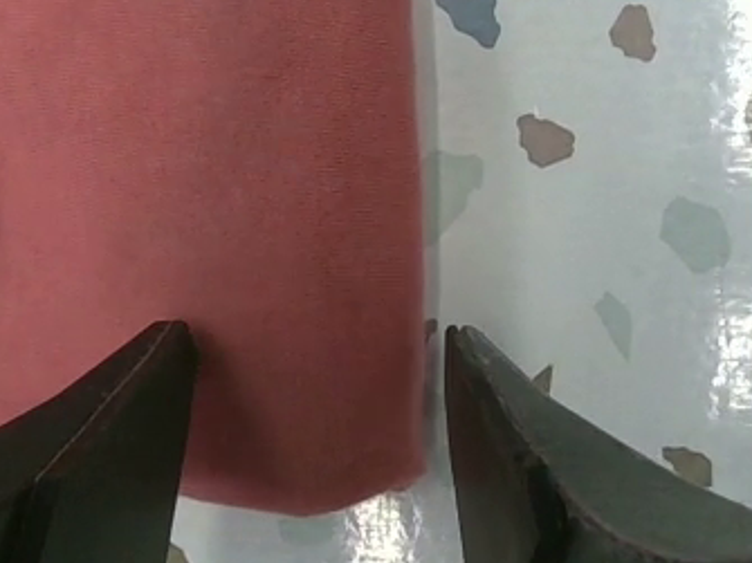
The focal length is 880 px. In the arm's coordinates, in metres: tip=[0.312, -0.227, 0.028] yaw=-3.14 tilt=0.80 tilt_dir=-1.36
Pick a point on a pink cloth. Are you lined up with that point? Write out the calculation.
Pink cloth: pixel (23, 68)
Going straight down, the gripper lands at: (326, 332)
Offset right in the image ≈ -0.055 m
Offset up in the image ≈ 0.047 m
Image right, in the arm's axes = (cos(yaw), sin(yaw)) = (cos(-3.14), sin(-3.14)) = (-1.000, -0.002)
Image up, in the arm's axes = (-sin(yaw), cos(yaw)) = (0.002, -1.000)
Move = offset right · image right + offset up · image up = -0.055 · (-1.000, -0.002) + 0.047 · (0.002, -1.000) = (0.055, -0.047) m
New position = tip + move = (0.312, -0.227) + (0.055, -0.047) = (0.367, -0.274) m
Length of the move = √(0.055² + (-0.047)²) = 0.072 m
Lined up (within 0.02 m)? 0.072 ≥ 0.02, so no
